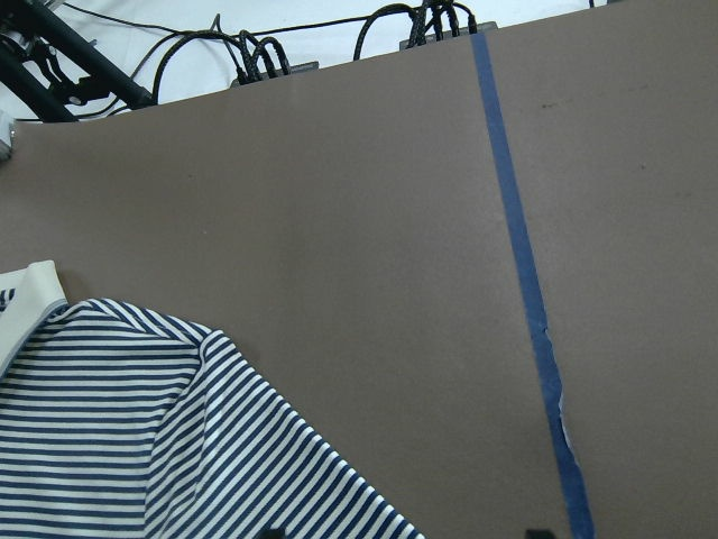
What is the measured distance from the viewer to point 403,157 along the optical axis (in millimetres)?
340

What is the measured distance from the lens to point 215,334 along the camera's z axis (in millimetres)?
300

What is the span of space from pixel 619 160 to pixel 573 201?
0.128 feet

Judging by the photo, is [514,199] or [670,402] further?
[514,199]

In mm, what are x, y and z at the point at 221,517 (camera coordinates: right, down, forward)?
(-70, 126, 261)

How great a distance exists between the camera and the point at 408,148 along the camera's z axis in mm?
343

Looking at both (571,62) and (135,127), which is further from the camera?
(135,127)

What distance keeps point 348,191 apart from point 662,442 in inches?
8.68

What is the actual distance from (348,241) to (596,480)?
18.2 cm

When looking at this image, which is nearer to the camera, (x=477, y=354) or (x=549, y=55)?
(x=477, y=354)

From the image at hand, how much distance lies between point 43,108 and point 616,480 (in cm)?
53.9

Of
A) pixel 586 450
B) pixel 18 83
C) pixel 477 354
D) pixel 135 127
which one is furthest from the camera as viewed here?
pixel 18 83

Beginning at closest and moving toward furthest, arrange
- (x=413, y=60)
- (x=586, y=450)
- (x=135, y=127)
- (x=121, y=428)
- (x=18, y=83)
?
(x=586, y=450)
(x=121, y=428)
(x=413, y=60)
(x=135, y=127)
(x=18, y=83)

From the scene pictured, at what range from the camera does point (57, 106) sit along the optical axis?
1.612 ft

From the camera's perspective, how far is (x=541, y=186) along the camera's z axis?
12.15 inches

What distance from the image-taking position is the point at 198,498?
0.873 feet

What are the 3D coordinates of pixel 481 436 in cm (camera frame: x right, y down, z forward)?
(6.0, 8.3, 25.6)

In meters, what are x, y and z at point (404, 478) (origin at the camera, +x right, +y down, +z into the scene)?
(0.022, 0.104, 0.255)

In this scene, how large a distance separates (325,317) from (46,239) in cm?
22.9

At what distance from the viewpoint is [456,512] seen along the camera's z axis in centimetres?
24.3

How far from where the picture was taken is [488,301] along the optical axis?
28.5 cm

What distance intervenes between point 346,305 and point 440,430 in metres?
0.088

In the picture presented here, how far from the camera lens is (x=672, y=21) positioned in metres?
0.341
